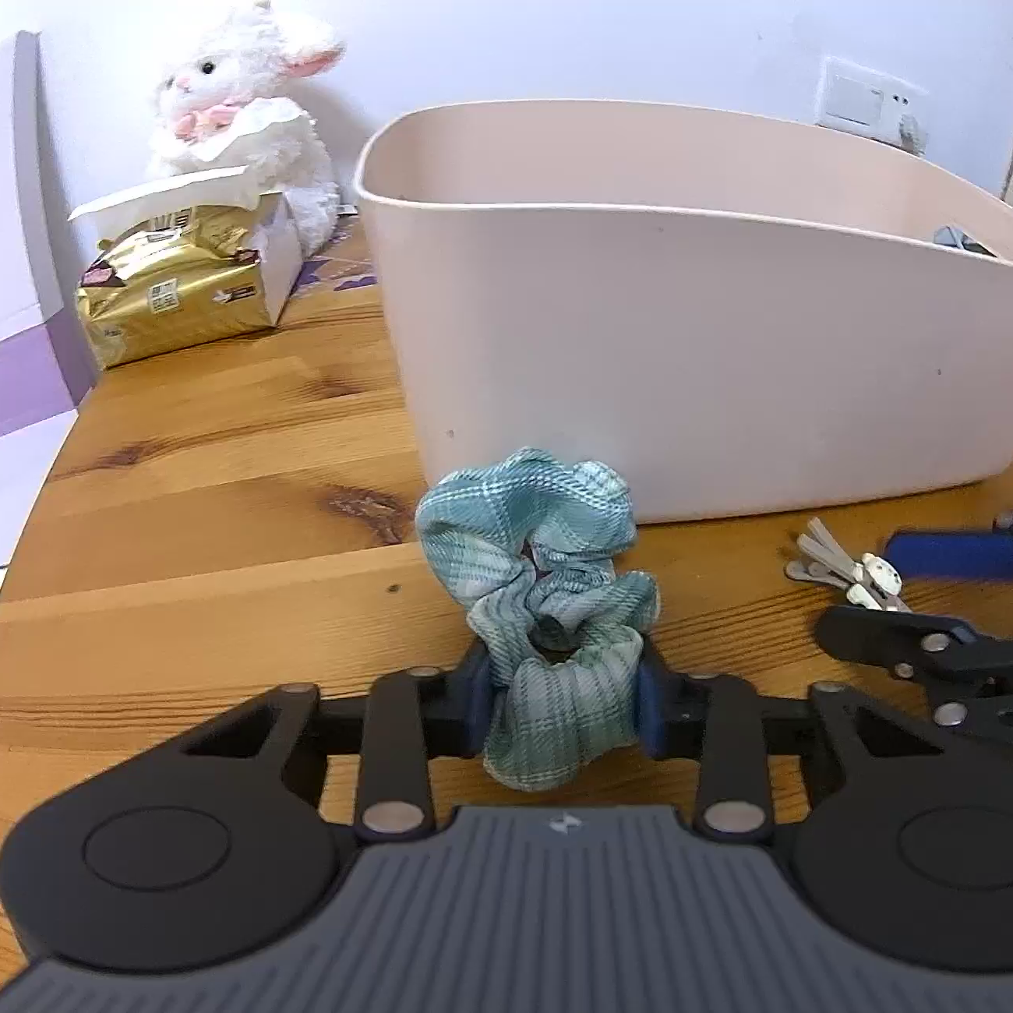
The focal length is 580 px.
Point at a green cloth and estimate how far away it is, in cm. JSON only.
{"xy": [557, 715], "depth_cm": 12.6}
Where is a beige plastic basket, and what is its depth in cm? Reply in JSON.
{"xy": [726, 307], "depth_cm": 12.8}
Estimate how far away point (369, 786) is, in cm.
6.6
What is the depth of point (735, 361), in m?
0.142
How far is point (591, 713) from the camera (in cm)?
12.6
